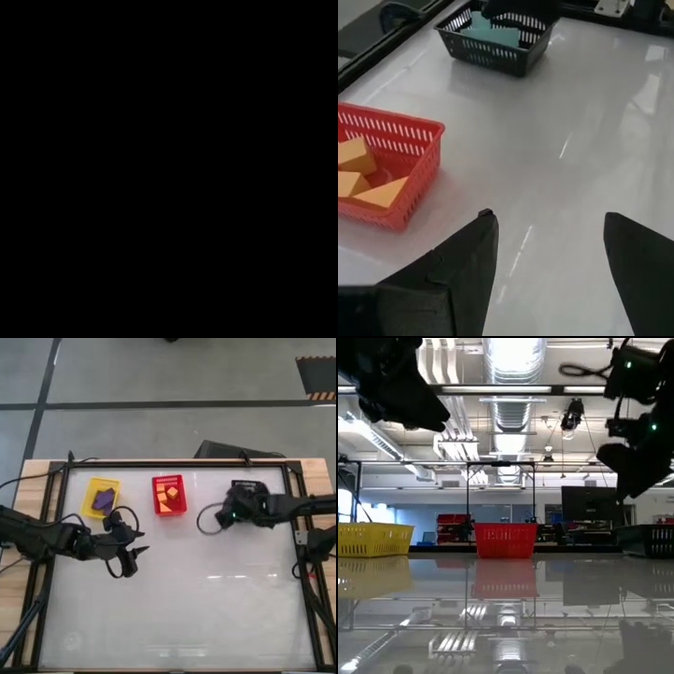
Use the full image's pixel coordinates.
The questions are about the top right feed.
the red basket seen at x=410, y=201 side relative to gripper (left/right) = Left
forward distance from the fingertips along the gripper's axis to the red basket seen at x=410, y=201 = 16cm
